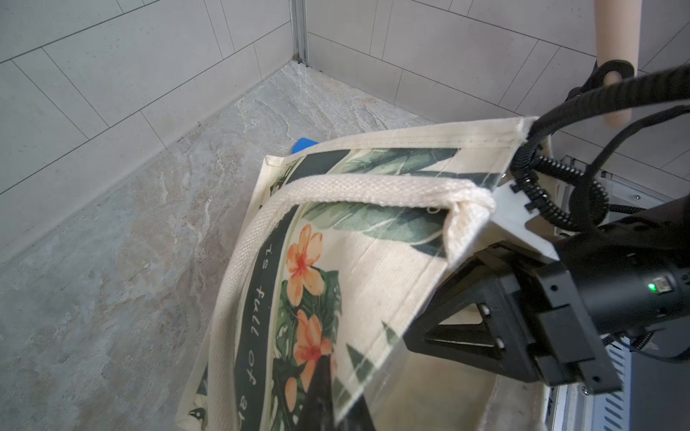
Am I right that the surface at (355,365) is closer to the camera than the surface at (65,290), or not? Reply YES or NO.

YES.

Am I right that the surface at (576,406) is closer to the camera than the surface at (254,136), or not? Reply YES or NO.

YES.

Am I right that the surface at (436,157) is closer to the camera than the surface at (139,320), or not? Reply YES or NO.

YES.

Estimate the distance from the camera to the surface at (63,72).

353 millimetres.

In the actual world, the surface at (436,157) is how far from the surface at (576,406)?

411 millimetres.

